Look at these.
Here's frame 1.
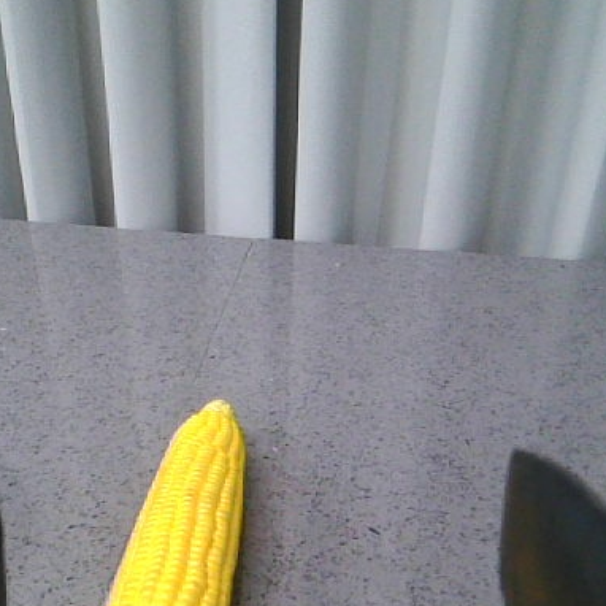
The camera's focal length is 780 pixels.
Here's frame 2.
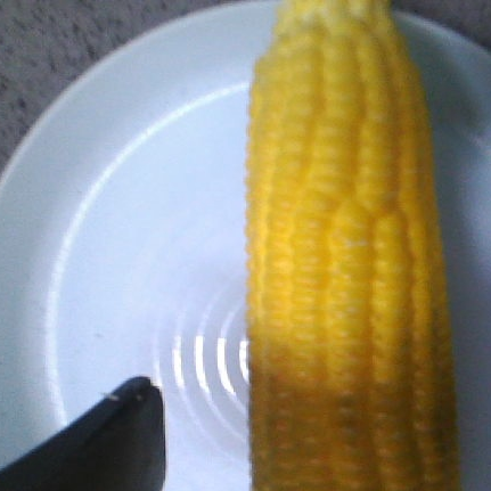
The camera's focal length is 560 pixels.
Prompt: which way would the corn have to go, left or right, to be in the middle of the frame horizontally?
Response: Left

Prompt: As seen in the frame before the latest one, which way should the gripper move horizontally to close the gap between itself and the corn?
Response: Left

